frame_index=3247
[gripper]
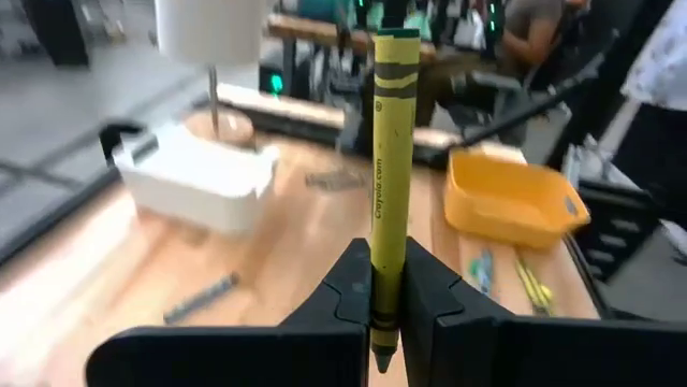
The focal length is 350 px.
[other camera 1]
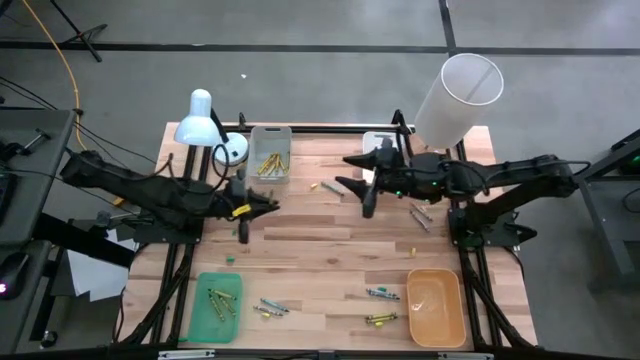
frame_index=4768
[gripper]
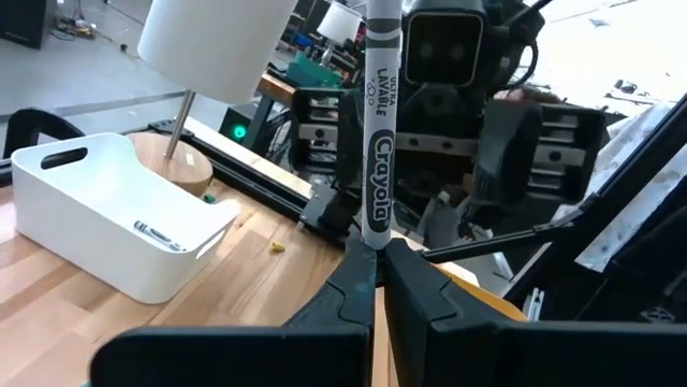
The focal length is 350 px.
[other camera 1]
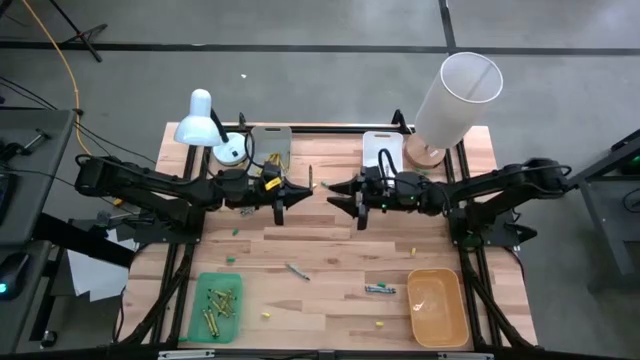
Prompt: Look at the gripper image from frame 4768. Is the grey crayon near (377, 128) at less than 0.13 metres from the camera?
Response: yes

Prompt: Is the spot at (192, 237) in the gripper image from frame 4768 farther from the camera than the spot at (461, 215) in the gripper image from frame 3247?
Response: no

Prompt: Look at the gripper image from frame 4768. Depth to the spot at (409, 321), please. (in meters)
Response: 0.07 metres

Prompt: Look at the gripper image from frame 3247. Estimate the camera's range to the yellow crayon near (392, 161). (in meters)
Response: 0.08 metres

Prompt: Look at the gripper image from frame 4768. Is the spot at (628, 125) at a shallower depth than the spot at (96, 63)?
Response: yes

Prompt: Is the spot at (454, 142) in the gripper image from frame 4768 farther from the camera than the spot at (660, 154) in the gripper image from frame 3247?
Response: no

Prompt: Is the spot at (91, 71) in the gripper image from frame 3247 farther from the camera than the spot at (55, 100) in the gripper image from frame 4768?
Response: yes

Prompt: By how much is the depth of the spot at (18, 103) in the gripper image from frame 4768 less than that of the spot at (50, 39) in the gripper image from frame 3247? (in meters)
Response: 0.79 metres

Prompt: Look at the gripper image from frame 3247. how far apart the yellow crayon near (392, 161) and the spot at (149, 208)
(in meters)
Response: 0.50 metres

